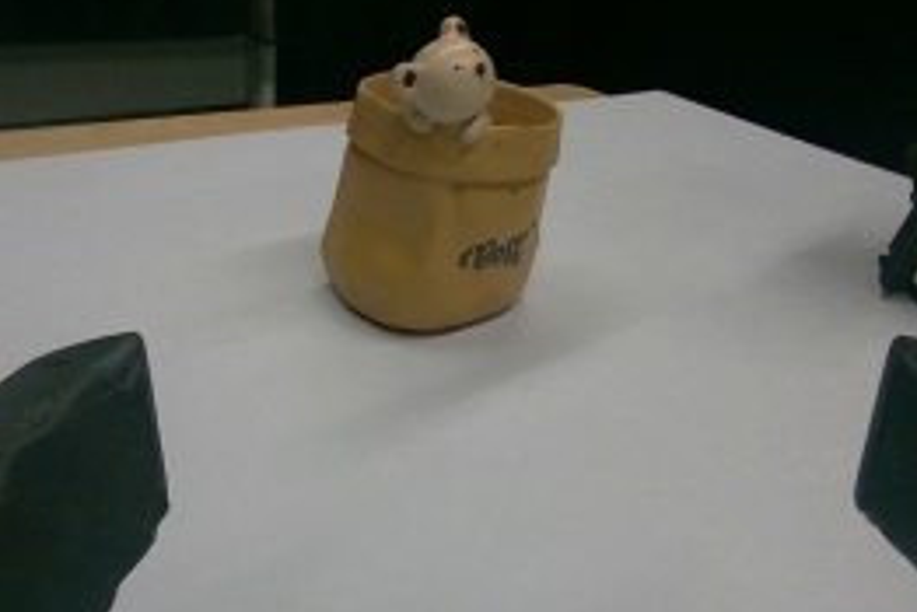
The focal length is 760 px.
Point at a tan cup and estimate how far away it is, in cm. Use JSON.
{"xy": [435, 215], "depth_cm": 25.8}
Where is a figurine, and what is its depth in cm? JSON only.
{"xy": [446, 82], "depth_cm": 22.8}
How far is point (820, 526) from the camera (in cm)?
23.0
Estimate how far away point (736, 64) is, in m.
1.071
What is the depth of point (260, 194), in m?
0.377
